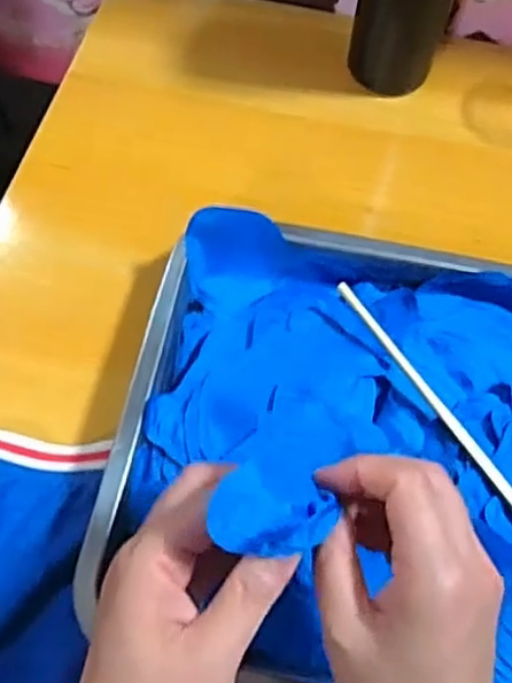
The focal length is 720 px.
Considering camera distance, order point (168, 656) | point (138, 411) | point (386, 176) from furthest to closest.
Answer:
point (386, 176), point (138, 411), point (168, 656)

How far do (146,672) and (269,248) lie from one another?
27.1 centimetres

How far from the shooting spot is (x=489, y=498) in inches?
15.86

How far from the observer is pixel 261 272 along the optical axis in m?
0.47

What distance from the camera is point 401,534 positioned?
27.7 centimetres

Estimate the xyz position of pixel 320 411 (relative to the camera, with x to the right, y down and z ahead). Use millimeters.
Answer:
(36, 38, 403)

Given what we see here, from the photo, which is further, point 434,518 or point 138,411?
point 138,411

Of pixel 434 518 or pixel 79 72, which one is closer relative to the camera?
pixel 434 518

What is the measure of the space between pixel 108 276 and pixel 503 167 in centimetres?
32.5

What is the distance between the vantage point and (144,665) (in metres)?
0.27

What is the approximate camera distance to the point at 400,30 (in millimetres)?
559

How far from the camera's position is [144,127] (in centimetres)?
55.7

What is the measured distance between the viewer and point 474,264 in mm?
470

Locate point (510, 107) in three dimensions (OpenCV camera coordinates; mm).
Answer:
(219, -202, 604)

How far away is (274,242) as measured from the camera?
0.47 meters

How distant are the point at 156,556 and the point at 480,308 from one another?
29.8 cm

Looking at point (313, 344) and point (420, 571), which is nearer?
point (420, 571)

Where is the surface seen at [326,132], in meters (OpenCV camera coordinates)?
(0.058, -0.171, 0.578)

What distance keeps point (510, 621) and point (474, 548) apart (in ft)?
0.46

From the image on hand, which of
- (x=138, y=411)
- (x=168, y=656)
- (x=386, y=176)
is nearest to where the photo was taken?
(x=168, y=656)

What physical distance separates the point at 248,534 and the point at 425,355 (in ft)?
0.69

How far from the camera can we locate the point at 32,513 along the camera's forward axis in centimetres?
41.6

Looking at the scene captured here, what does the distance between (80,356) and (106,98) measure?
22.7 cm
